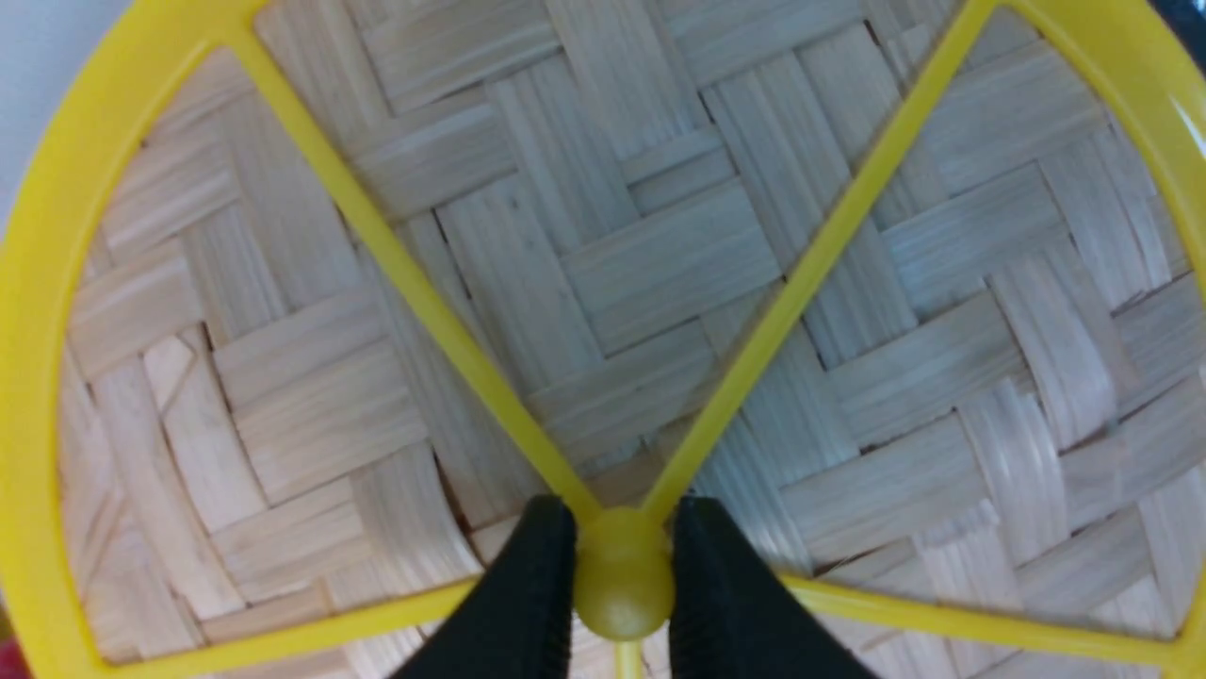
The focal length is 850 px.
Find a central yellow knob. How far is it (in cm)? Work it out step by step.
Position in the image: (622, 573)
Edge pixels: (624, 507), (624, 640)
Apparent size = 640 - 507 = 133 px
Real size: about 1.8 cm
Distance from the camera = focal length * real size / apparent size = 850 * 1.8 / 133 = 11.5 cm
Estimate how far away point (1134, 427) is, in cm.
12.9
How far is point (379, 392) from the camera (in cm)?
12.6
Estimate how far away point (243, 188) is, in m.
0.13
